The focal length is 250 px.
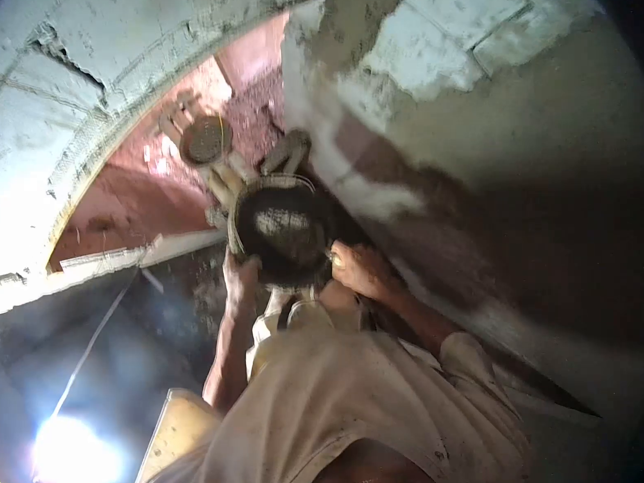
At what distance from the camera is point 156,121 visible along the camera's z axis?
1201 millimetres

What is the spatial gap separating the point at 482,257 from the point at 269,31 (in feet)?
8.410

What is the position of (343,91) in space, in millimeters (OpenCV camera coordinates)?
(81, -500, 734)

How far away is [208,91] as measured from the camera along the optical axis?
2427 mm

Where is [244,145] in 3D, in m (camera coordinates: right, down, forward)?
(-0.840, -1.061, 2.542)

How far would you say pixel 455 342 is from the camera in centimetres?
32.2

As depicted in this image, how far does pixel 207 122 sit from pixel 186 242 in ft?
2.107

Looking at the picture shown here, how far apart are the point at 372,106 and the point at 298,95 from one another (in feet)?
1.760

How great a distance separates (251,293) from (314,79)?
80.0 centimetres

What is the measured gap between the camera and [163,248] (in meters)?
0.956

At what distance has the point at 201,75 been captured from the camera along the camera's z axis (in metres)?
2.350

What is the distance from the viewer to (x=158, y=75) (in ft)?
1.001

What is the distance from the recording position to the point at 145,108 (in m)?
0.333

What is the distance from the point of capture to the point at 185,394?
26.5 centimetres

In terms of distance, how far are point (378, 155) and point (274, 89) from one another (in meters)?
2.368

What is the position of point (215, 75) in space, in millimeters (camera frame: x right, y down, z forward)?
(-1200, -1974, 2295)

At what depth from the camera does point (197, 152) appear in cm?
112.2
